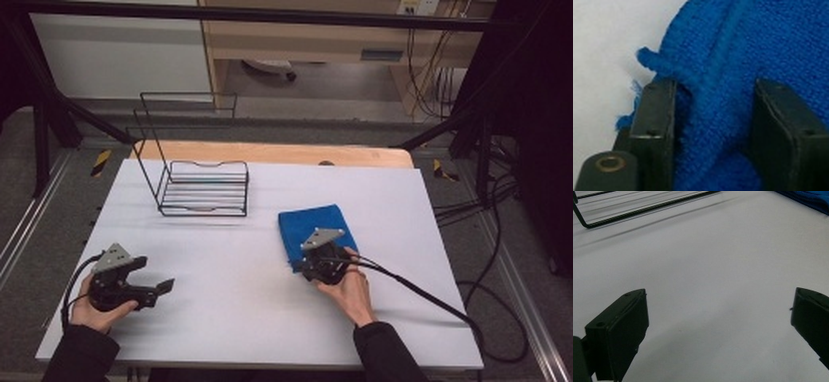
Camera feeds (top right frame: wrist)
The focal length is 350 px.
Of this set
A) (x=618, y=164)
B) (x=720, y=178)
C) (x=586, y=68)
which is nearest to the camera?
(x=618, y=164)

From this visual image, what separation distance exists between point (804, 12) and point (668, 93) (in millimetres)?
52

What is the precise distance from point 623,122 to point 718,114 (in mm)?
33

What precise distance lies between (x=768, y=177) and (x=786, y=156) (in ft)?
0.037

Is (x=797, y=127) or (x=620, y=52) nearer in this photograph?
(x=797, y=127)

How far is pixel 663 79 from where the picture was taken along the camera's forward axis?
96 mm

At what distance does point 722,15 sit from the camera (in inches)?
4.20

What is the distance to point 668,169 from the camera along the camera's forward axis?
0.074 metres

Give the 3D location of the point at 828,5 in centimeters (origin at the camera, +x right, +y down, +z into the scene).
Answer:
(4.0, -2.8, 11.1)

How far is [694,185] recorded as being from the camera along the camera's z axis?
0.291 ft

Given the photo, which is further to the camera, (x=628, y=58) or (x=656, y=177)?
(x=628, y=58)

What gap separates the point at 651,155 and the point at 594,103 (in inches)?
1.95

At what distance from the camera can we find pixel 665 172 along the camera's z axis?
2.87 inches

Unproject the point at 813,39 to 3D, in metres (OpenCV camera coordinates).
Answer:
(0.033, -0.017, 0.105)

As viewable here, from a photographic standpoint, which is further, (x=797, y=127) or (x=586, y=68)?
(x=586, y=68)

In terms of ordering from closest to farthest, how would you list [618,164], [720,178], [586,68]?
[618,164]
[720,178]
[586,68]

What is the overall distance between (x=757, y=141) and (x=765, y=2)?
0.148 ft

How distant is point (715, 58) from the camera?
9.9cm

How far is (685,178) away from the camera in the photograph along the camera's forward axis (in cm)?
8.8

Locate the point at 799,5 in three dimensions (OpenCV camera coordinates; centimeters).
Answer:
(3.0, -2.8, 11.0)

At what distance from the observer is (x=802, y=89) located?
0.100m

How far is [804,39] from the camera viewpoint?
0.343 feet

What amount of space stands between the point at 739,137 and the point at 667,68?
0.091 feet
